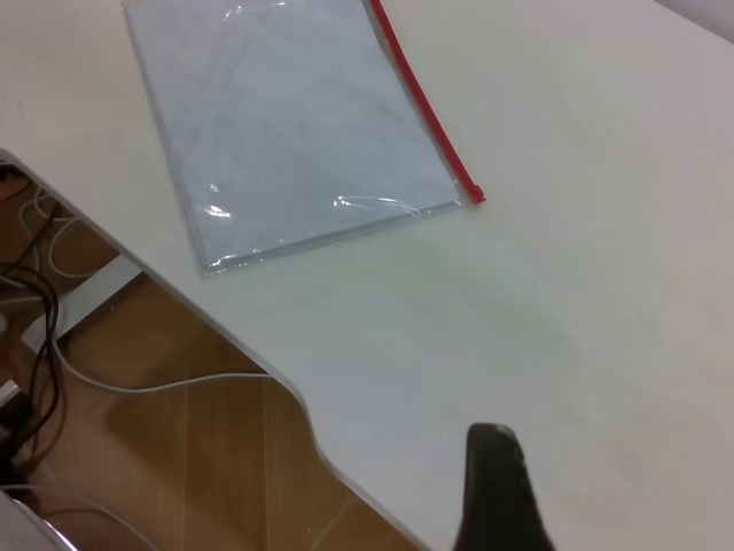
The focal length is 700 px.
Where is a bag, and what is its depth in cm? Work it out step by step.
Pixel: (286, 126)
Edges: (162, 139), (412, 72)
Apparent size = √((412 - 162)² + (139 - 72)²) = 259 px
Physical size ≈ 23.8 cm
Depth = focal length · physical size / apparent size = 700 · 23.8 / 259 = 64.3 cm
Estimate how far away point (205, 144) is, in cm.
60.1
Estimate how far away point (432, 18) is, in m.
0.705
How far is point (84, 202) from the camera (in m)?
0.563
